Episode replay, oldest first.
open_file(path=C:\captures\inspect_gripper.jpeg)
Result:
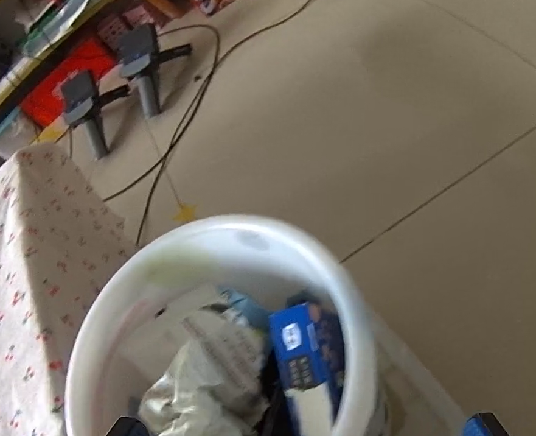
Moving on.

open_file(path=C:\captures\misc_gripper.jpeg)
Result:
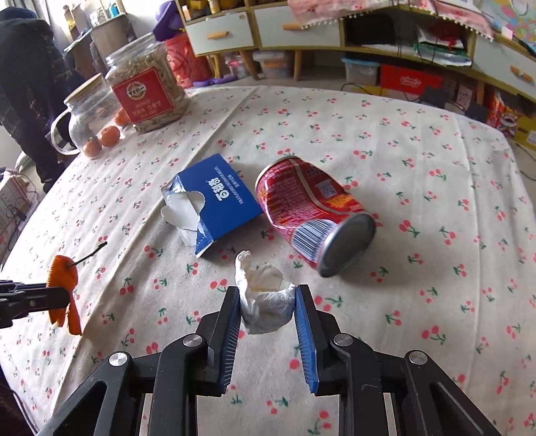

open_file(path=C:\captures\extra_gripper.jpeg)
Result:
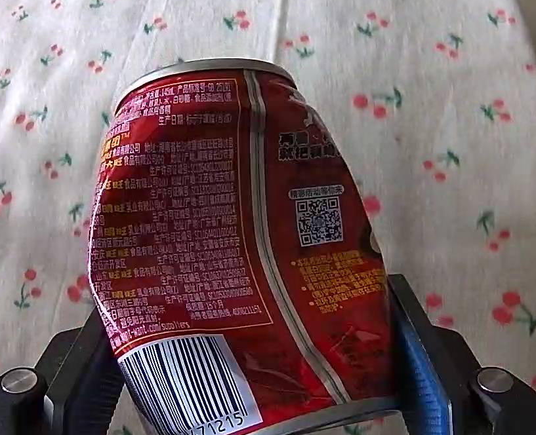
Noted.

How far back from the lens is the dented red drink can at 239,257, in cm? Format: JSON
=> {"value_cm": 9}
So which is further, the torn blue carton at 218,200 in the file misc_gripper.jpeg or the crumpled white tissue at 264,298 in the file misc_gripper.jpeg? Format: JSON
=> {"value": "torn blue carton"}
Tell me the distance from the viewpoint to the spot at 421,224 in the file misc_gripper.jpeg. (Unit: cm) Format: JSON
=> {"value_cm": 18}
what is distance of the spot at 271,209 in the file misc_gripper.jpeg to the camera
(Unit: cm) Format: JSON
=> {"value_cm": 18}
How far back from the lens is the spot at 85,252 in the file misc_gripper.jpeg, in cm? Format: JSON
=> {"value_cm": 23}
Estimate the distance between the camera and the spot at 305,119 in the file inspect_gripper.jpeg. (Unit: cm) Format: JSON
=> {"value_cm": 62}
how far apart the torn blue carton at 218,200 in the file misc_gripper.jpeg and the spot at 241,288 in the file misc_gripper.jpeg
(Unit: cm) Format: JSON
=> {"value_cm": 12}
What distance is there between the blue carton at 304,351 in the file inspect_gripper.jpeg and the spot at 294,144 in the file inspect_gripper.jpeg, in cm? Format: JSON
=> {"value_cm": 42}
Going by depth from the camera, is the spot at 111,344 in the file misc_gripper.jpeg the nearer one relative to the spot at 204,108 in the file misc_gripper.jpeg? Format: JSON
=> {"value": true}
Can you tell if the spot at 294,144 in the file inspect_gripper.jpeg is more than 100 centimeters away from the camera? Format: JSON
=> {"value": false}
